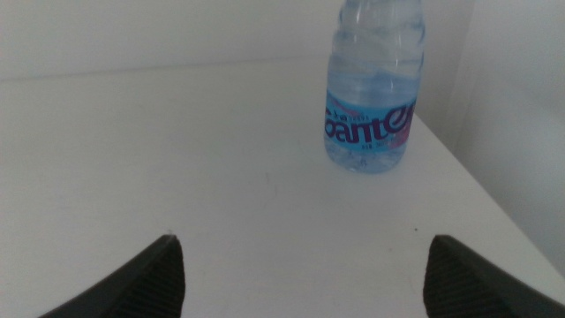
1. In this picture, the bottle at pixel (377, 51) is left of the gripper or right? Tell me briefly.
Going by the photo, right.
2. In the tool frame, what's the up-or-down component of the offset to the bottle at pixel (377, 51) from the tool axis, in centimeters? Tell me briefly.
4.6 cm up.
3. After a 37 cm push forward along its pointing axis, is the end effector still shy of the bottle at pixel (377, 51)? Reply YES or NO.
NO.
